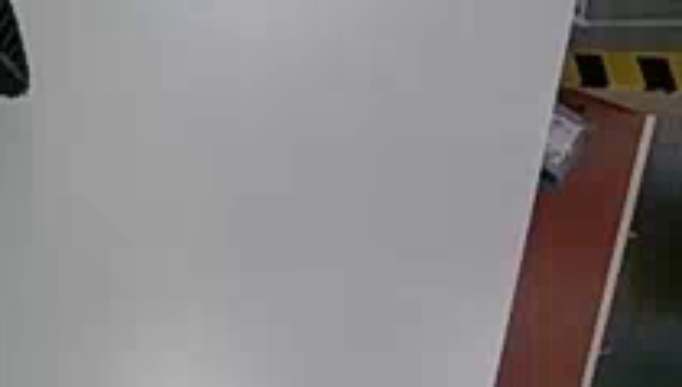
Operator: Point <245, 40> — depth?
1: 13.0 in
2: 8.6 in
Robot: 1
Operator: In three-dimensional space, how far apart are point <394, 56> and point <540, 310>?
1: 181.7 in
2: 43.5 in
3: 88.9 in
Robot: 3
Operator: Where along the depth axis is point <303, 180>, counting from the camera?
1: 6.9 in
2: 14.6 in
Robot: 2
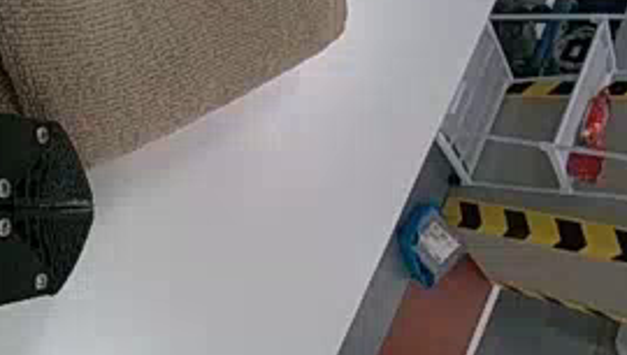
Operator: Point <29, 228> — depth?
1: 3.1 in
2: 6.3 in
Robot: 2
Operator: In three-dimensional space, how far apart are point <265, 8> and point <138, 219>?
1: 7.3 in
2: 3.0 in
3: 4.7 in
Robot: 3
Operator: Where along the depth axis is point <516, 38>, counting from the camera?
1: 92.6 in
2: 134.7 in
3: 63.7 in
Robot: 1
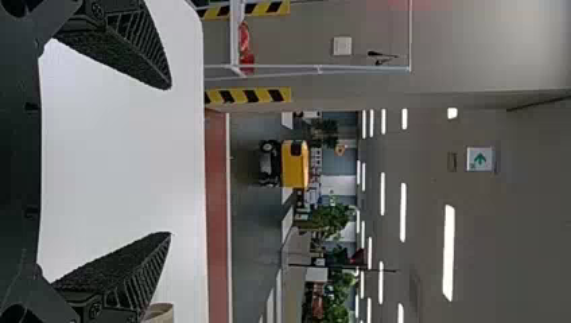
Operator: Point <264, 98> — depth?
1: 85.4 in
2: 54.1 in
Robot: 1
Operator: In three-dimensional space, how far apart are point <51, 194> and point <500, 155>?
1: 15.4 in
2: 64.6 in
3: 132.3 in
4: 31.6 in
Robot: 3
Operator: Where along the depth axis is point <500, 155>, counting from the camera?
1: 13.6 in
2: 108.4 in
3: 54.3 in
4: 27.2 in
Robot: 2
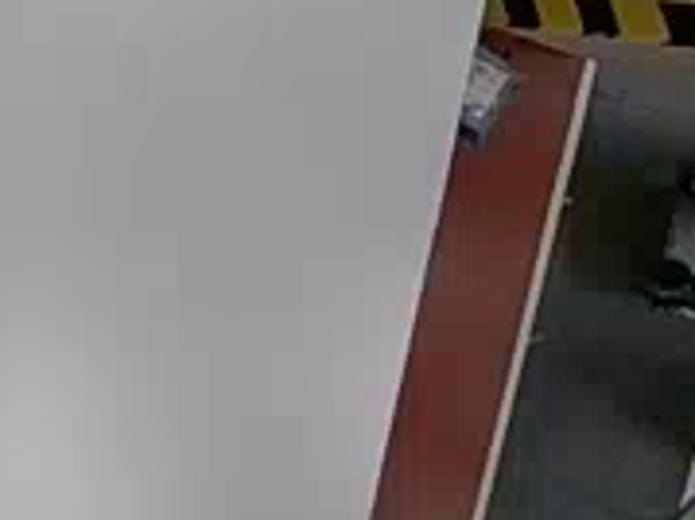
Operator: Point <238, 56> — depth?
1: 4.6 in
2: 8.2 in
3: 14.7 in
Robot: 3
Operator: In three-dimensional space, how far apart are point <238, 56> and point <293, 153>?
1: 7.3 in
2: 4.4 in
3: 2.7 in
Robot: 3
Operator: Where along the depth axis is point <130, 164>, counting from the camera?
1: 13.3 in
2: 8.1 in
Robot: 1
